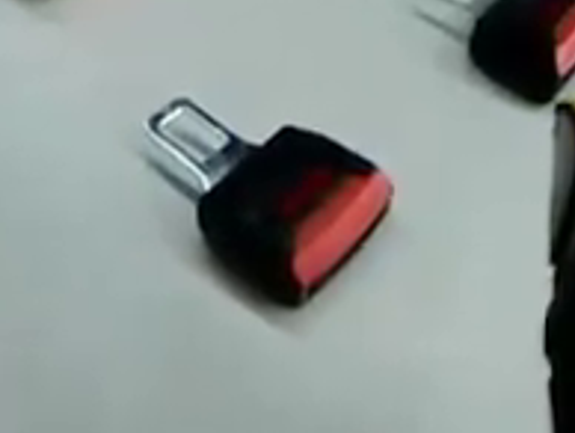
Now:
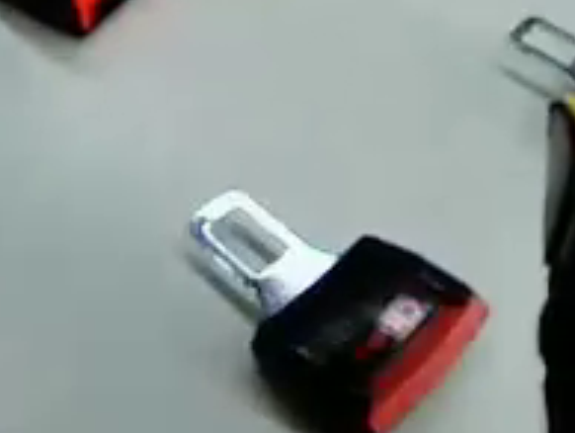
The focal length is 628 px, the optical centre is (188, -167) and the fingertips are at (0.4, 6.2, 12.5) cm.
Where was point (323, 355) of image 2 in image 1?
[251, 214]
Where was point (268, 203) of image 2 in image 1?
[207, 107]
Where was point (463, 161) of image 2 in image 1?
[381, 79]
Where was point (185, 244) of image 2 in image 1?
[140, 144]
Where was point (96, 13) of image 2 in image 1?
out of view
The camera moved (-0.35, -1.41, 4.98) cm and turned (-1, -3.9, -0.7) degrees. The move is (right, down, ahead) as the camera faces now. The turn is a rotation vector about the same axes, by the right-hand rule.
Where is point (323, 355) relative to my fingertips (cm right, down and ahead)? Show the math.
Same point in image 1: (251, 214)
Lens distortion: too large to triangulate
Depth ≈ 10.8 cm
Right of the camera ≈ 3.2 cm
Down from the camera ≈ 12.4 cm
From the fingertips = (right, down, depth) - fingertips = (3.2, 12.4, 10.8) - (0.4, 6.2, 12.5) = (2.8, 6.2, -1.7) cm
Between the fingers? no
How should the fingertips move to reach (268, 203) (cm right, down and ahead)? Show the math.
Same point in image 1: (207, 107)
Lens distortion: too large to triangulate
Depth ≈ 17.7 cm
Right of the camera ≈ 2.6 cm
Down from the camera ≈ 12.0 cm
From the fingertips = (right, down, depth) - fingertips = (2.6, 12.0, 17.7) - (0.4, 6.2, 12.5) = (2.2, 5.8, 5.2) cm
Between the fingers? no
